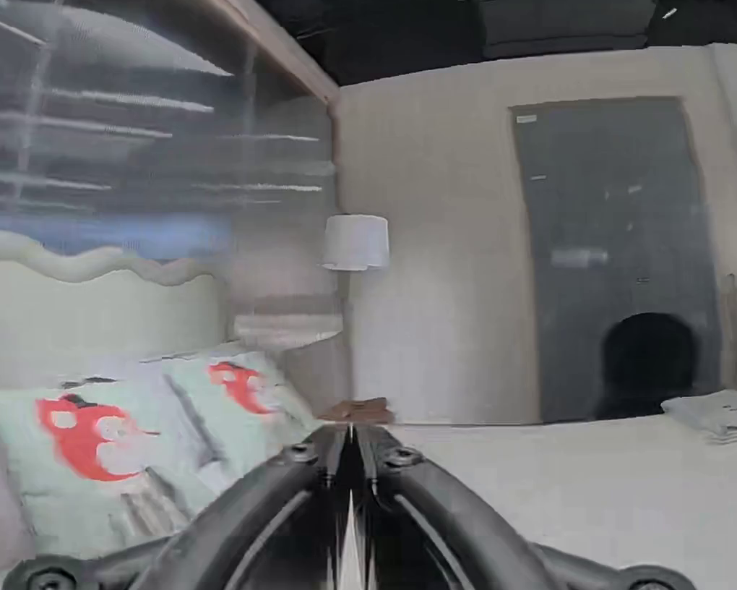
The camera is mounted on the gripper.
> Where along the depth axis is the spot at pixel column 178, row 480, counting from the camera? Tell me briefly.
From the lens, the spot at pixel column 178, row 480 is about 689 mm away.
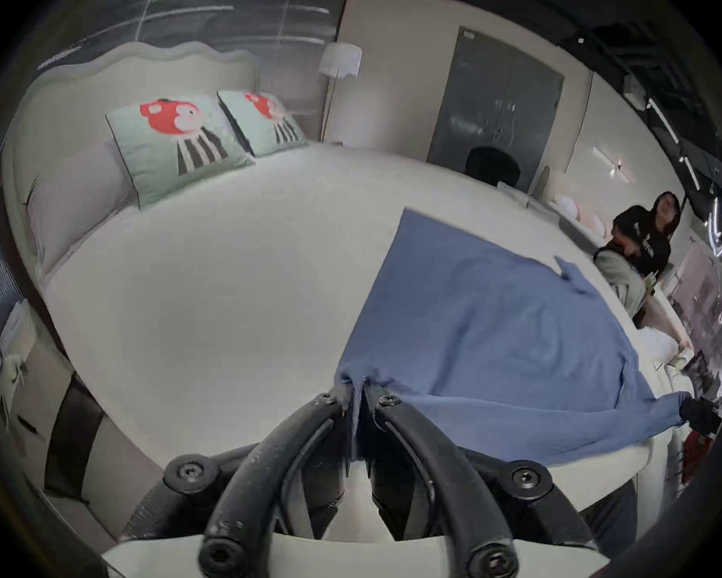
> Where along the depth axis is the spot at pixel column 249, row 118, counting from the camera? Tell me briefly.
From the lens, the spot at pixel column 249, row 118 is about 701 mm away.
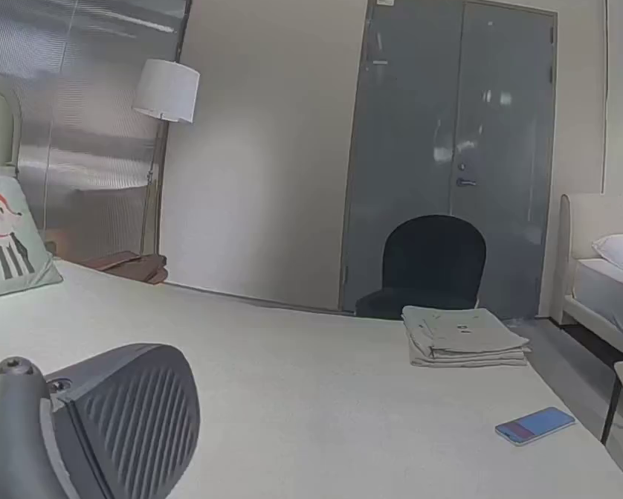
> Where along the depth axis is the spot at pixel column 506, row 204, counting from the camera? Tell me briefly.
From the lens, the spot at pixel column 506, row 204 is about 2675 mm away.
